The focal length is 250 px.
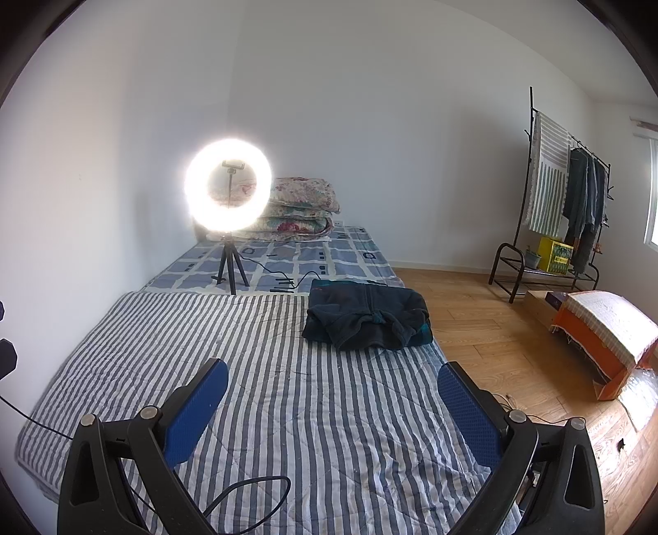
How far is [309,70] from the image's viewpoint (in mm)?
1363

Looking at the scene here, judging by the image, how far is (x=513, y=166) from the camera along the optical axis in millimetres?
1642

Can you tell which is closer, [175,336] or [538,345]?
[175,336]

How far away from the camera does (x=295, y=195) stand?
1.210 metres

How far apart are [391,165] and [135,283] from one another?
69.91 inches

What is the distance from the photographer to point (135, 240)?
733mm

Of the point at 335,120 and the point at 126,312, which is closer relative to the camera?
the point at 126,312

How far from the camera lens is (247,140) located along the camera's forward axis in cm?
158.1

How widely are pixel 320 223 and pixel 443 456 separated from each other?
1190 mm

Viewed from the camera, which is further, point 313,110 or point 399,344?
point 313,110

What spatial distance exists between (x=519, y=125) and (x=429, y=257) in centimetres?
157.7

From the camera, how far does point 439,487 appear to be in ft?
0.879

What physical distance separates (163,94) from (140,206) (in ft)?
1.673

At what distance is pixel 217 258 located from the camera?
108.5cm

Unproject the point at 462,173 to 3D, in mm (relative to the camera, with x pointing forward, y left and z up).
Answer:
(1730, -1084, 882)

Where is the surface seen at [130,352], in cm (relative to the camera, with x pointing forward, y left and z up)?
(46.1, 49.2, -17.3)

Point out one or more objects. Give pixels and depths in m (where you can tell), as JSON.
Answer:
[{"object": "checked mattress", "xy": [287, 259], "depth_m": 1.111}, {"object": "dark garment", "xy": [367, 319], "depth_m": 0.582}, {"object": "ring light", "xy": [228, 185]}]

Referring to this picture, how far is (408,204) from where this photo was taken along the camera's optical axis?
6.097ft
